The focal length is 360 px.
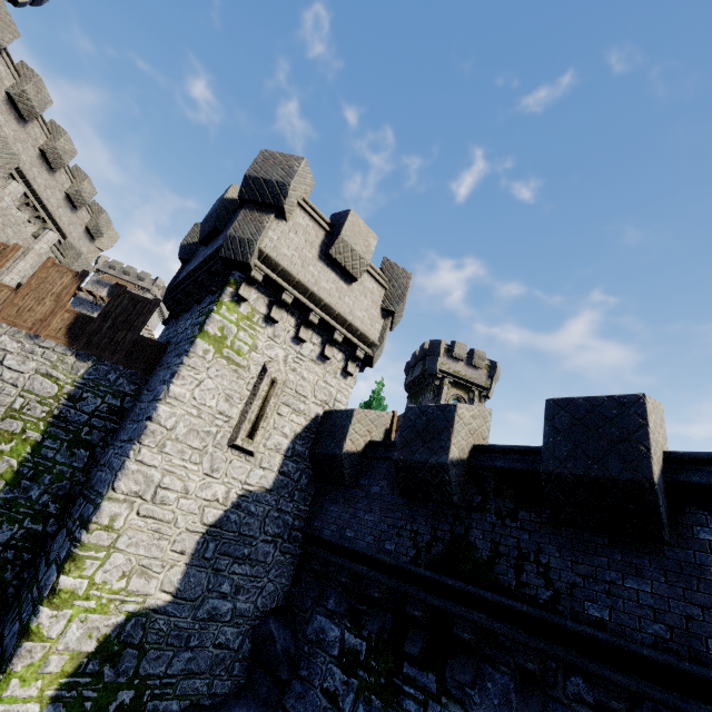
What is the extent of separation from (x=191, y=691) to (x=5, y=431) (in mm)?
7100

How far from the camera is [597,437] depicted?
5.17 metres

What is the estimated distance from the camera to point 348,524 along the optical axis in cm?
844

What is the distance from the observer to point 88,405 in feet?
29.5

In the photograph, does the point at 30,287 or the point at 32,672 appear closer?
the point at 32,672

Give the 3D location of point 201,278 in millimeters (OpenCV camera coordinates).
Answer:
(-4304, -2160, 9945)

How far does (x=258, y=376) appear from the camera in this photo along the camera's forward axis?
915 cm

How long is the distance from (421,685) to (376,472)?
3.87 metres

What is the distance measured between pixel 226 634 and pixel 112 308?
8727mm

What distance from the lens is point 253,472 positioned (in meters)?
8.71

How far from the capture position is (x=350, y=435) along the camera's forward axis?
905 centimetres

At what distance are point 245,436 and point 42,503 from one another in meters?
4.63

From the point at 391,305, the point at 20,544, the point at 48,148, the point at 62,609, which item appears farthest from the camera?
the point at 48,148

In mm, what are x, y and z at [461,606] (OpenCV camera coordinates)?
(1782, 4253, 6035)

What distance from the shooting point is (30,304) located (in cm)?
949

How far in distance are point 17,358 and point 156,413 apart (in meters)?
4.71

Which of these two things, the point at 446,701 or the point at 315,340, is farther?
the point at 315,340

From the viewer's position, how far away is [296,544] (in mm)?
9250

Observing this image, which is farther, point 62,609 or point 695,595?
point 62,609

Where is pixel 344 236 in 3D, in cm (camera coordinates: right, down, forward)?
(-35, -358, 1065)

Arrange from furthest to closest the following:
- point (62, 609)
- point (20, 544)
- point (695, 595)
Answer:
1. point (20, 544)
2. point (62, 609)
3. point (695, 595)

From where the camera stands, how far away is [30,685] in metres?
5.66

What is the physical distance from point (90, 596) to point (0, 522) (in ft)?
11.1
